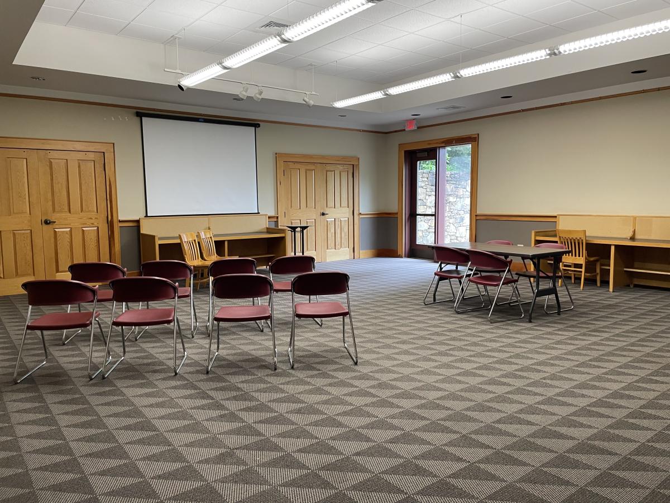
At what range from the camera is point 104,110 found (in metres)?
8.46

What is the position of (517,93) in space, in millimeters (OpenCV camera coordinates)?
(3159, -2725, 8445)

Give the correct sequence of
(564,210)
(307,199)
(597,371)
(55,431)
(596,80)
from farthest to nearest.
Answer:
1. (307,199)
2. (564,210)
3. (596,80)
4. (597,371)
5. (55,431)

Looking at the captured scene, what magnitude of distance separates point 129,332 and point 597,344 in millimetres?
4824

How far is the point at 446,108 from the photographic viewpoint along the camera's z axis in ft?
31.9

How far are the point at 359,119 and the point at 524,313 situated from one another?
21.3ft

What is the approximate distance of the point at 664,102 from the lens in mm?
7562

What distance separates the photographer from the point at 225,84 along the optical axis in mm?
8000

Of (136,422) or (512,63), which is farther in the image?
(512,63)

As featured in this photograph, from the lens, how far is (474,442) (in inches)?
111

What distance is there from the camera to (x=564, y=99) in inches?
344

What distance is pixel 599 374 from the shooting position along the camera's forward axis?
3932mm

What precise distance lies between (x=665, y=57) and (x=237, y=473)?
7.15 m

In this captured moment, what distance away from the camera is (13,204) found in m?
7.74

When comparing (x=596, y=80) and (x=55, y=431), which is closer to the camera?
(x=55, y=431)

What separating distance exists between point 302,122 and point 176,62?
12.4 feet

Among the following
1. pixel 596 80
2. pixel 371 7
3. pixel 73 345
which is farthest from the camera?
pixel 596 80

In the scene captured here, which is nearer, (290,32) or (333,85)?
(290,32)

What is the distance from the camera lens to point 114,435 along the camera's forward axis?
2961mm

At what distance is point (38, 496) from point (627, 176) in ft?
28.8

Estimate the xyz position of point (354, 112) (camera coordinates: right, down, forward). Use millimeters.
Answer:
(407, -2861, 10039)

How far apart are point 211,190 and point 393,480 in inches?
317

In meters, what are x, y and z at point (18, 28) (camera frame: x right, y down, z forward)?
(-3.26, -2.29, 5.03)
